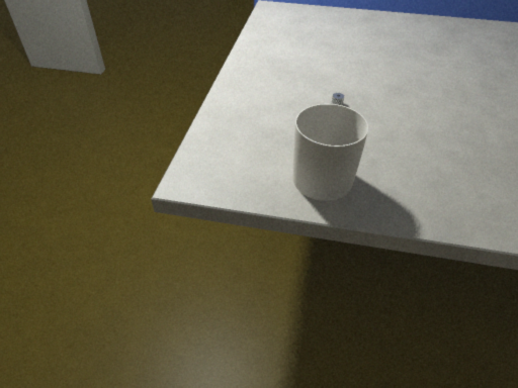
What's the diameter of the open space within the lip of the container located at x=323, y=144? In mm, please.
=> 90 millimetres.
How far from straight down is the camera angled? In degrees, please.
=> 45°.
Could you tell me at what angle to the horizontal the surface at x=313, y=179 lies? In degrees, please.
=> 87°.
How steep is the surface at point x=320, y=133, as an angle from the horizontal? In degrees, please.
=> 88°.
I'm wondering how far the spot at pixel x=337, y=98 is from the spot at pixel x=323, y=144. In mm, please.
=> 251 millimetres.
